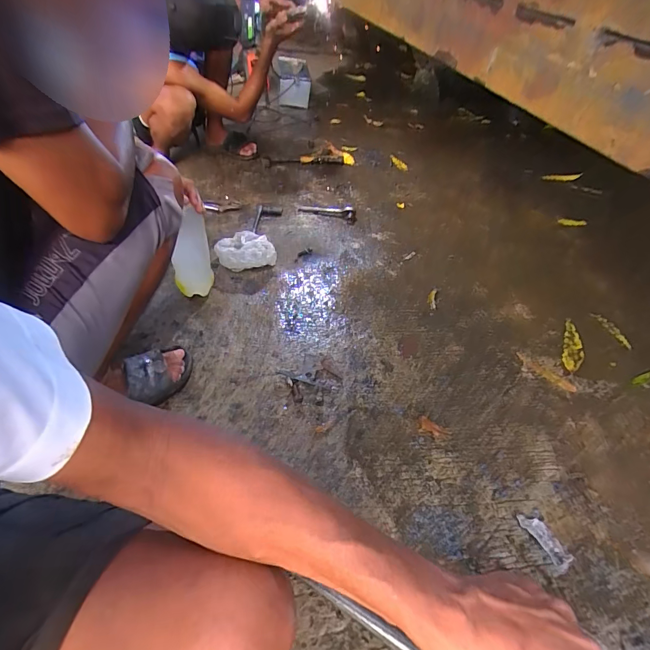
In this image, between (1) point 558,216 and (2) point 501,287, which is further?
(1) point 558,216

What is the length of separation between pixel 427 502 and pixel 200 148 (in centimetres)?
131.4

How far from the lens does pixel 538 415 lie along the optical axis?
778 mm

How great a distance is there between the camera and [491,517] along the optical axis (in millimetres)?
640

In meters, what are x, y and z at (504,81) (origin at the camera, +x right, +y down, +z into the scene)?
(0.201, -0.273, 0.426)

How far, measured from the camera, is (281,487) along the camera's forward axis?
274 millimetres

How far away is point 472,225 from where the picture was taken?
1.268 meters

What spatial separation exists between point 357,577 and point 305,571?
0.039m

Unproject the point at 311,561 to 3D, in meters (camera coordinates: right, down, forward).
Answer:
(-0.009, 0.161, 0.258)

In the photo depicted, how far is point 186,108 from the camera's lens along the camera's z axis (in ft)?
3.226

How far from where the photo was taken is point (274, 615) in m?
0.268

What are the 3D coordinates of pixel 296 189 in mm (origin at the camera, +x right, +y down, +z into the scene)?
(-99, -468, 1306)

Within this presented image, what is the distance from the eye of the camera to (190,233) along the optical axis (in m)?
0.839

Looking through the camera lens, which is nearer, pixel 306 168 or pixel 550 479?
pixel 550 479

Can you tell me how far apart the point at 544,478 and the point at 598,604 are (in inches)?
7.36

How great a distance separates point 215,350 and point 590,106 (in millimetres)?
738

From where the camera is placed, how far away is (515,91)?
0.405 meters

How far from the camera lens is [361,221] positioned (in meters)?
1.190

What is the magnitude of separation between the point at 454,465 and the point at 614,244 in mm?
1005

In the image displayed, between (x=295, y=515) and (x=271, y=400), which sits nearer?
(x=295, y=515)

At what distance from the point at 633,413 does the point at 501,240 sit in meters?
0.641

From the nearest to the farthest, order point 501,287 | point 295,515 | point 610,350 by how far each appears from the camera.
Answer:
point 295,515 → point 610,350 → point 501,287

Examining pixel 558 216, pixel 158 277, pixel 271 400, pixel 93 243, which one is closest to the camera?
pixel 93 243
